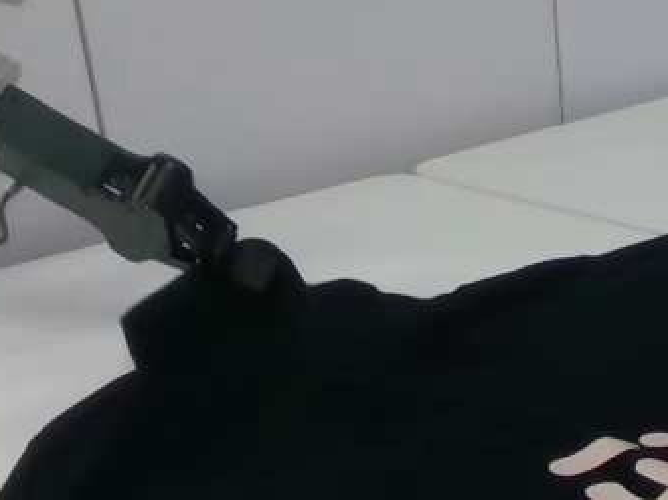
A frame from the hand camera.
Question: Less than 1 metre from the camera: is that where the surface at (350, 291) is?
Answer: yes

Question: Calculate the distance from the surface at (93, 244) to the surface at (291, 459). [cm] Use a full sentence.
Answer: The Euclidean distance from the surface at (93, 244) to the surface at (291, 459) measures 45.6 centimetres.

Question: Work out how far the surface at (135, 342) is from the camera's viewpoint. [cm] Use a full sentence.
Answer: The surface at (135, 342) lies at roughly 57.2 centimetres from the camera.

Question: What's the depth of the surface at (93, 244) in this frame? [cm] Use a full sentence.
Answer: Looking through the camera, the surface at (93, 244) is about 86.9 centimetres away.

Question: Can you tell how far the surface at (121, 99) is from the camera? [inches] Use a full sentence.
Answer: The surface at (121, 99) appears at a camera distance of 33.8 inches.

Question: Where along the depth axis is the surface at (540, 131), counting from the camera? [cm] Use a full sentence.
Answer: The surface at (540, 131) has a depth from the camera of 98.3 centimetres.

